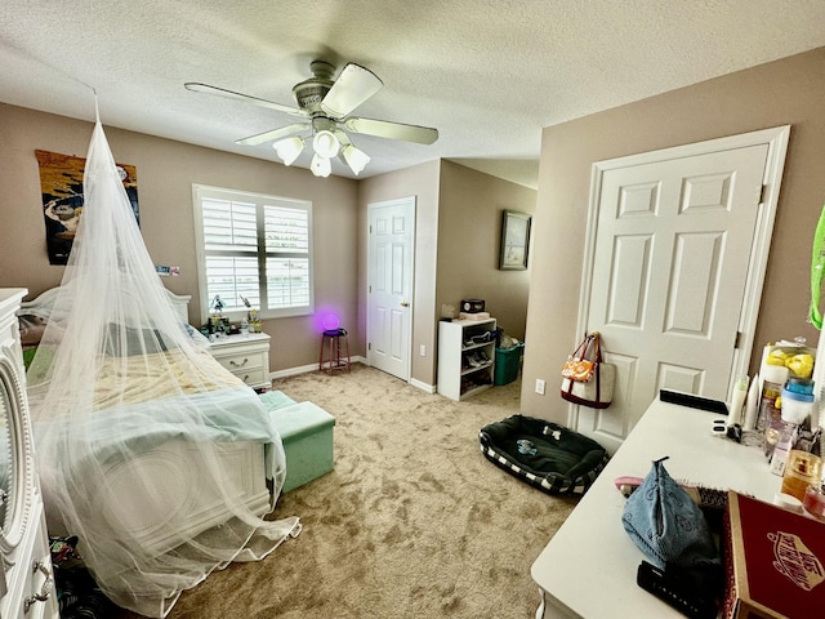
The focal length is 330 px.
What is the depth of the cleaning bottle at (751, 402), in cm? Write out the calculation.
Endpoints: (757, 374), (748, 430)
Actual span ≈ 23.2 cm
Span in pixels = √((757 - 748)² + (430 - 374)²) = 57 px
Distance from the camera = focal length · actual span / span in pixels = 330 · 23.2 / 57 = 134.3 cm
